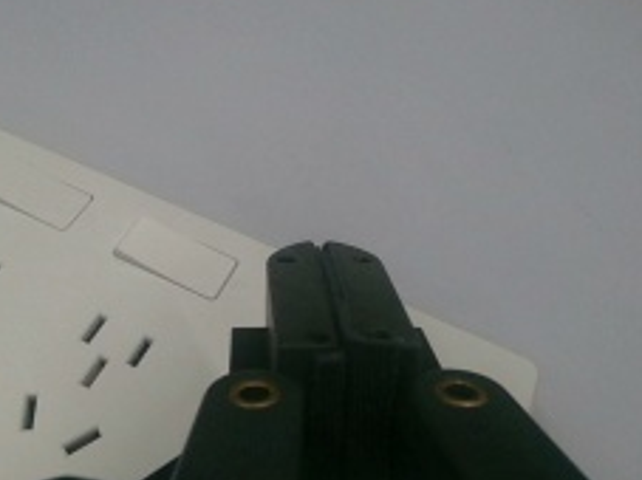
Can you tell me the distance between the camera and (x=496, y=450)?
0.209ft

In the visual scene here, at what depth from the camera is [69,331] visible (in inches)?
5.43

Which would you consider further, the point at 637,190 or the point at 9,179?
the point at 637,190

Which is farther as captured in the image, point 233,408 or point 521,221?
point 521,221

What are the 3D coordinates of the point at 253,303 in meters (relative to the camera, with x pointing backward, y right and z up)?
(-0.150, -0.017, -0.016)

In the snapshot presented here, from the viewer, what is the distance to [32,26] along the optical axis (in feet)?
0.776

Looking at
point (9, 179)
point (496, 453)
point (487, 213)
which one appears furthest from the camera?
point (487, 213)

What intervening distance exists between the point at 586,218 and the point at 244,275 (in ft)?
0.417

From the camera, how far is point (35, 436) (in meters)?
0.123

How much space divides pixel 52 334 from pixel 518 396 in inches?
4.31

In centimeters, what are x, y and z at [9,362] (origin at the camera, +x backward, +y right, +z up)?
(-13.1, -7.0, -2.8)

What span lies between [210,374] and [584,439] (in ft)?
0.336

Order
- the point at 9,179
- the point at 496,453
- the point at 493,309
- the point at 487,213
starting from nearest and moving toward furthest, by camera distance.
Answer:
the point at 496,453 → the point at 9,179 → the point at 493,309 → the point at 487,213

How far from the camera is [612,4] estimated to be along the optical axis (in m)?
0.306

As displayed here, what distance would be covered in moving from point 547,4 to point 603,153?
96 millimetres

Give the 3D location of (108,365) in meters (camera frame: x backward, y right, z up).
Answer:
(-0.135, -0.048, -0.029)

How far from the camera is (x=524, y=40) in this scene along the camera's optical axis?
0.911 feet

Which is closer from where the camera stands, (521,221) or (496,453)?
(496,453)

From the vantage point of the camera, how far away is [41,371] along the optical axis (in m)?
0.131

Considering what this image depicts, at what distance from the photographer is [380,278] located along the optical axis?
0.315ft

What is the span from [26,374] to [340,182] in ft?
0.392

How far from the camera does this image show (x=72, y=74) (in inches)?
8.79

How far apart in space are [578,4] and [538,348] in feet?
0.627
